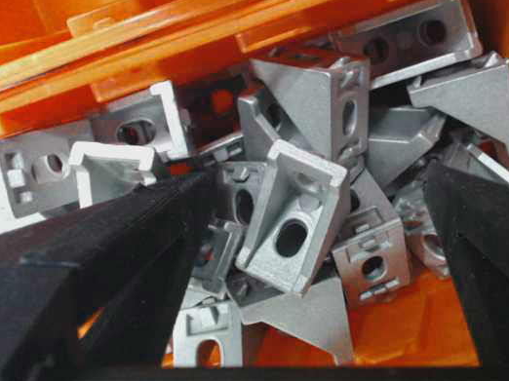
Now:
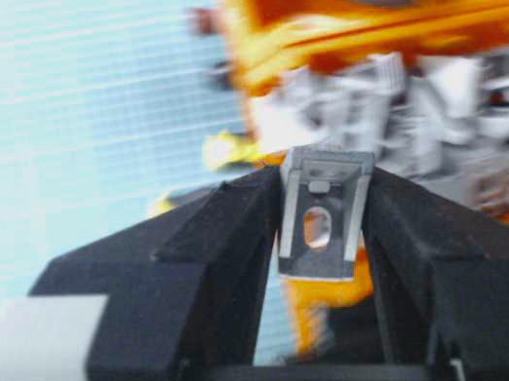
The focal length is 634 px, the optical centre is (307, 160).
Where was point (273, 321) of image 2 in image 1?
hidden
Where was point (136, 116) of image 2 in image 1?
out of view
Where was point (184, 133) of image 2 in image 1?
hidden
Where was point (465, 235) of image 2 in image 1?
on the gripper
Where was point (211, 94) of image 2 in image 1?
hidden
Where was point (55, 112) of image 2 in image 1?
out of view
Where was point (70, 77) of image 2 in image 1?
out of view
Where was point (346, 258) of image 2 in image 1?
moved
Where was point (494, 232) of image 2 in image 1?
on the gripper
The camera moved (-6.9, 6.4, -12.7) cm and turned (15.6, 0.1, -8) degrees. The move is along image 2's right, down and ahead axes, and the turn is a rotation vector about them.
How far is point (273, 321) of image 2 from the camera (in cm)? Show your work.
In image 1: hidden, so can't triangulate
Depth by eye: about 48.6 cm
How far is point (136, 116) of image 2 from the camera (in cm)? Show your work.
In image 1: out of view, so can't triangulate
Depth by eye: about 54.3 cm
